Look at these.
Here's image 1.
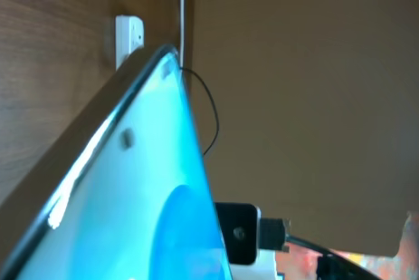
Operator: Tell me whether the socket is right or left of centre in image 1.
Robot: left
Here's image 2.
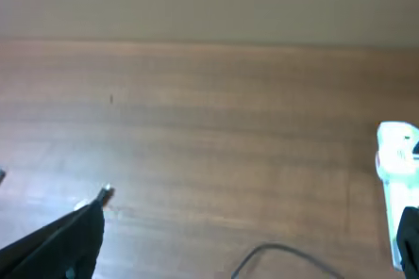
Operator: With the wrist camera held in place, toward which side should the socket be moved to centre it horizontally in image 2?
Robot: left
